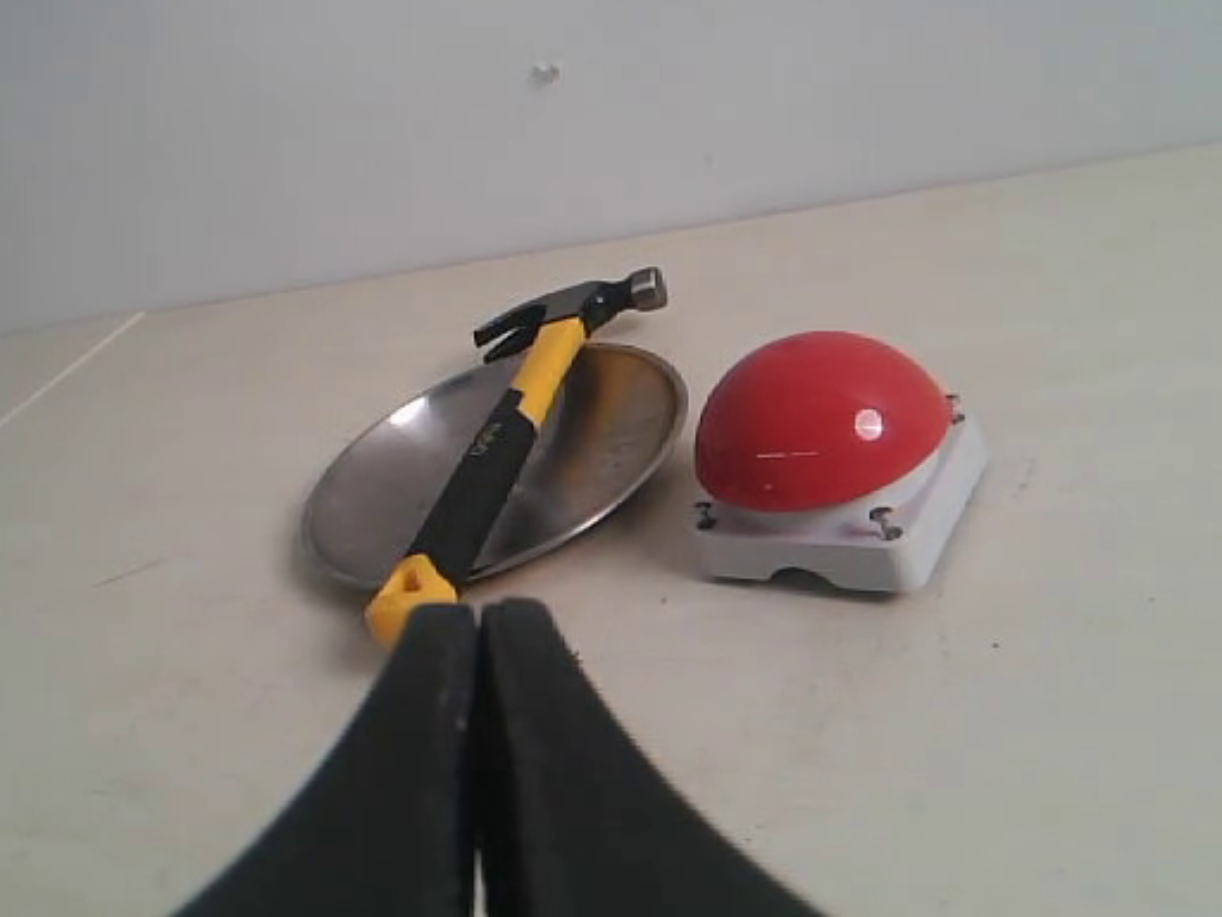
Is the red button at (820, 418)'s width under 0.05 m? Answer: No
